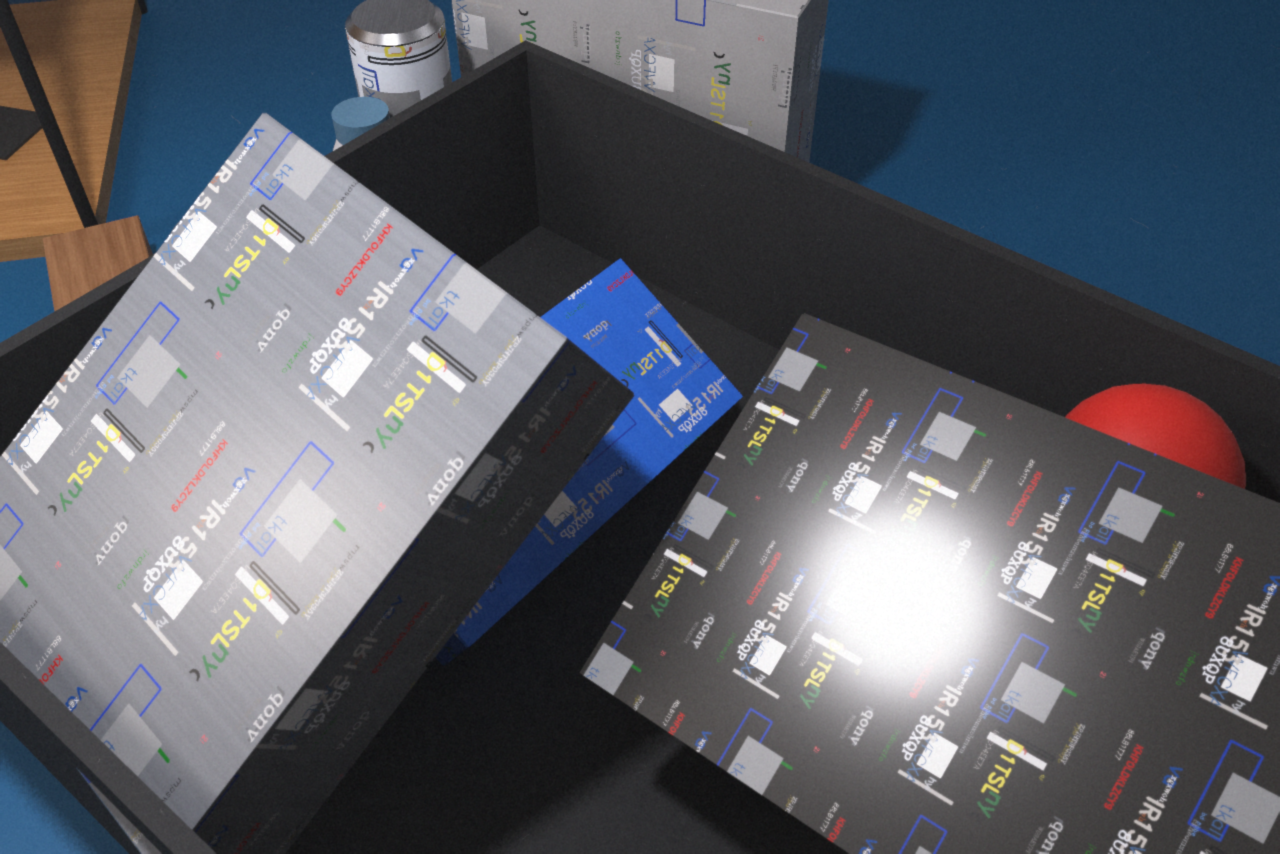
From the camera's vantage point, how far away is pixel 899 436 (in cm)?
41.6

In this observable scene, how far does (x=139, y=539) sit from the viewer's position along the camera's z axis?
40.4 centimetres

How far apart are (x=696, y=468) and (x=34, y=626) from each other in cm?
30.4

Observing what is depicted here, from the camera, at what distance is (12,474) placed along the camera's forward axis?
1.422 feet

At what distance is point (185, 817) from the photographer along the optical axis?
0.369m

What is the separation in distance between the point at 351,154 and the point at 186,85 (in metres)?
0.341

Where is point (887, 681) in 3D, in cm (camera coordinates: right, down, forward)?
(7.9, 8.1, 38.4)

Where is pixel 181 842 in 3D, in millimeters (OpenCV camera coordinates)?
(-131, 119, 344)

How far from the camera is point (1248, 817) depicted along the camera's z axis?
33.1cm

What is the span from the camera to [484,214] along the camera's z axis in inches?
27.04

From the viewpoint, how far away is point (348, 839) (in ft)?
1.529

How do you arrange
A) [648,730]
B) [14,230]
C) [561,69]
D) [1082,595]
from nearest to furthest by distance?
1. [1082,595]
2. [648,730]
3. [561,69]
4. [14,230]

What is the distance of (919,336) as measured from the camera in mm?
585

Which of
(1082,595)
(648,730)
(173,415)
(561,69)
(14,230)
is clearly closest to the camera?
(1082,595)

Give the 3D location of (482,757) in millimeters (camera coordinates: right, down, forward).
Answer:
(-64, 135, 490)

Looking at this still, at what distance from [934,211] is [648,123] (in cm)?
22.1

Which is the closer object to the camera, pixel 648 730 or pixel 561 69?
pixel 648 730

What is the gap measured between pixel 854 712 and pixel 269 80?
669 mm

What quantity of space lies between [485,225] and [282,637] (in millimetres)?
367

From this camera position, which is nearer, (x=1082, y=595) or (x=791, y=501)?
(x=1082, y=595)

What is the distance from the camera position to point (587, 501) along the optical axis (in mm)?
509

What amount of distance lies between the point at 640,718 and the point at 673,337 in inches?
6.86
